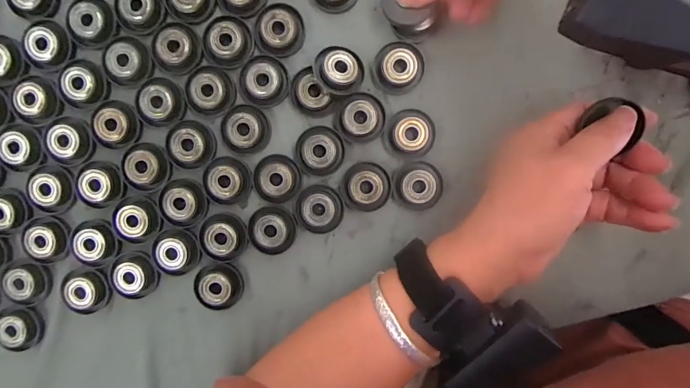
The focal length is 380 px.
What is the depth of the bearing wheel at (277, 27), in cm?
24.6
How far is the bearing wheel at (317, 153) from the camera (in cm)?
25.2
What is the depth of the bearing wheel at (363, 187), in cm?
25.3
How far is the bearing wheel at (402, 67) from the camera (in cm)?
24.6
